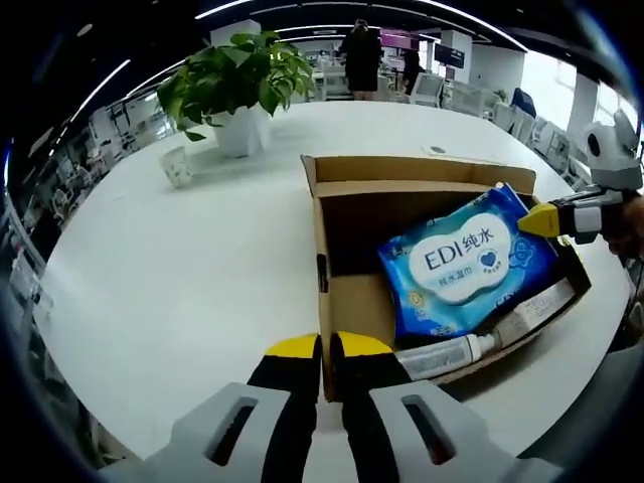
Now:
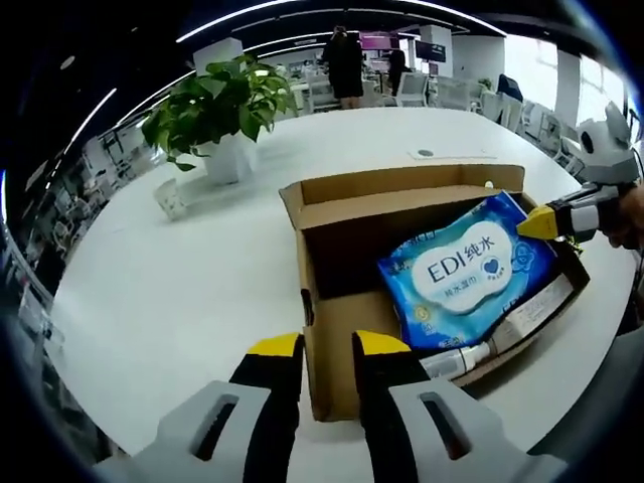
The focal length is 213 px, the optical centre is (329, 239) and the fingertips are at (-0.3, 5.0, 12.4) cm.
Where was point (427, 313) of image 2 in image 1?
[421, 299]
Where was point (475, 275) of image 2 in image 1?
[471, 266]
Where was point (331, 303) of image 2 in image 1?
[338, 280]
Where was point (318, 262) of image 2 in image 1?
[330, 234]
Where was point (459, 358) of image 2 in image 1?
[466, 347]
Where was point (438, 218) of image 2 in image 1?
[441, 207]
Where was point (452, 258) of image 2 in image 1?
[449, 247]
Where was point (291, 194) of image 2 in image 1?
[309, 164]
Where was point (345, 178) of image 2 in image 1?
[360, 160]
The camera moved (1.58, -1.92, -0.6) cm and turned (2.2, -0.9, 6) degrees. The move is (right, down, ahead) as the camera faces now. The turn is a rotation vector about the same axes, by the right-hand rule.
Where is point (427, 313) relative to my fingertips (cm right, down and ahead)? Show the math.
In image 1: (421, 299)
Lens distortion: too large to triangulate
Depth by eye: about 15.9 cm
Right of the camera: about 8.3 cm
Down from the camera: about 6.2 cm
From the fingertips = (right, down, depth) - fingertips = (8.3, 6.2, 15.9) - (-0.3, 5.0, 12.4) = (8.6, 1.2, 3.5) cm
Would closing now pinch that exact spot? no
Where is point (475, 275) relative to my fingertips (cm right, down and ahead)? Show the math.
In image 1: (471, 266)
Lens distortion: too large to triangulate
Depth by eye: about 15.2 cm
Right of the camera: about 12.7 cm
Down from the camera: about 3.1 cm
From the fingertips = (right, down, depth) - fingertips = (12.7, 3.1, 15.2) - (-0.3, 5.0, 12.4) = (13.0, -1.9, 2.8) cm
Would closing now pinch that exact spot? no
